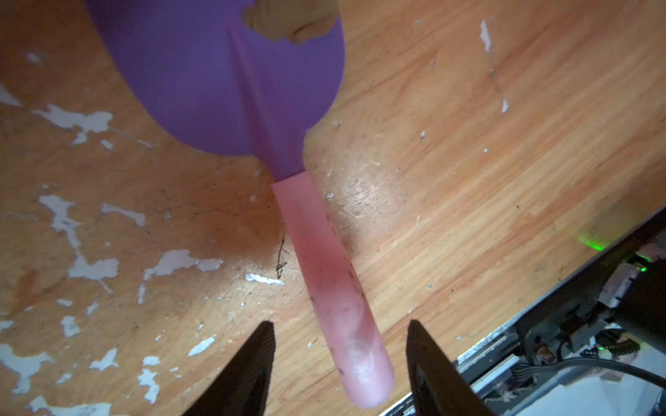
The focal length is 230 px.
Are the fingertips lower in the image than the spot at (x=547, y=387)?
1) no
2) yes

1

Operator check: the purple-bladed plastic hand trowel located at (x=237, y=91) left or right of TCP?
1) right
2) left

2

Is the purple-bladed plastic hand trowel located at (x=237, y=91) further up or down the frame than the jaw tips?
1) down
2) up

2

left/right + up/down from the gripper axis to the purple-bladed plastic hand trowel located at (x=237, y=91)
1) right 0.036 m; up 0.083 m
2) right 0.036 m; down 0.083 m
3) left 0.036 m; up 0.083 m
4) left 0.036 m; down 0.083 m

3

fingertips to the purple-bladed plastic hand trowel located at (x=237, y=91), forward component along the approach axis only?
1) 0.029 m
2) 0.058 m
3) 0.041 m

1

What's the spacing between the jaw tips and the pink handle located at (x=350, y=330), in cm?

0.6 cm

